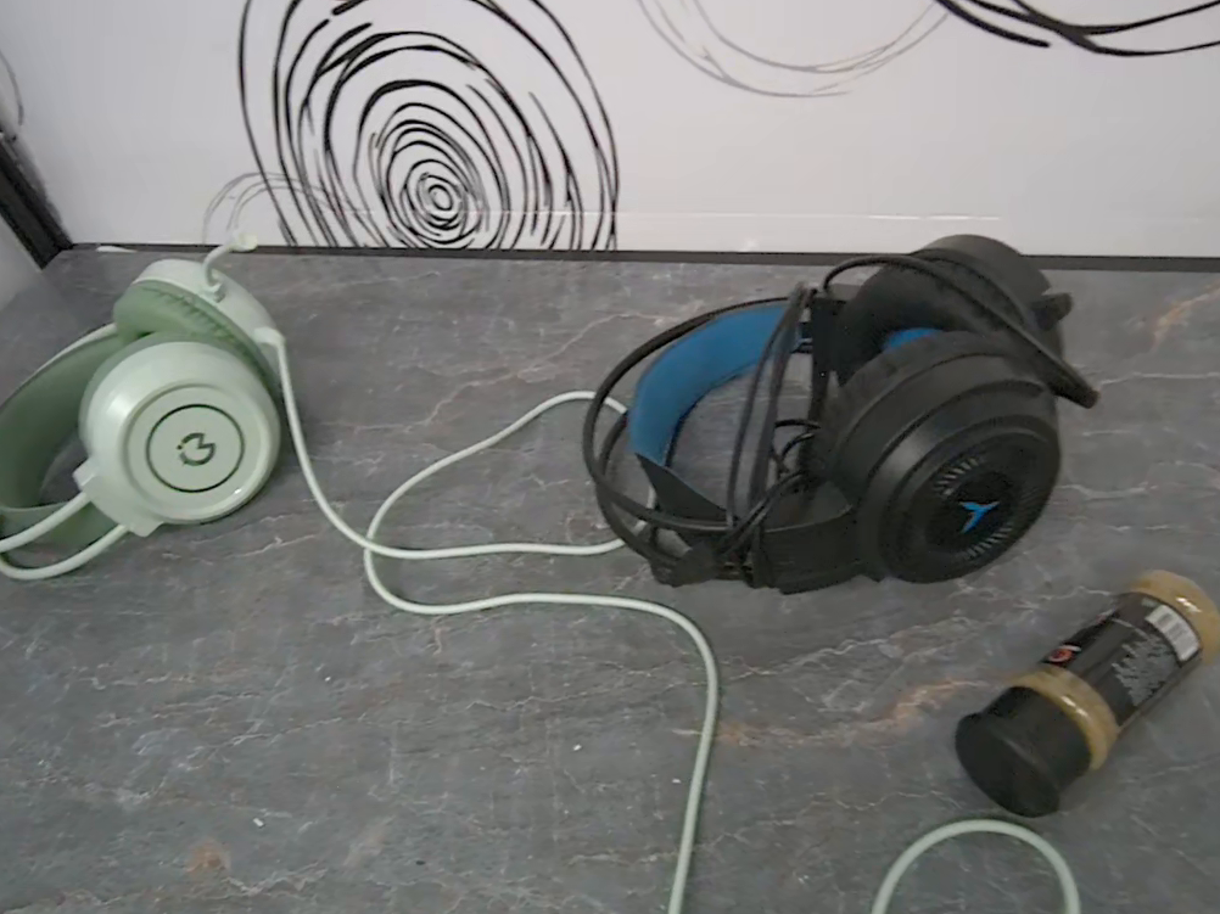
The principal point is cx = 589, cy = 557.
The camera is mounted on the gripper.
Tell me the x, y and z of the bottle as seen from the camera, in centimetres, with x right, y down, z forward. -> (16.7, 5.7, 29.1)
